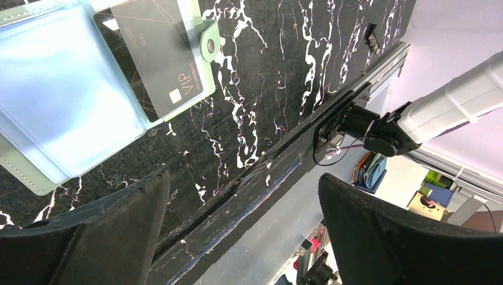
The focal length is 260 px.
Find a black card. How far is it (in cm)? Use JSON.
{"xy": [140, 25], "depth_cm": 16.3}
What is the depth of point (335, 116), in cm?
49.7
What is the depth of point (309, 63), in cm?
35.1
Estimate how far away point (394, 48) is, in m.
0.608
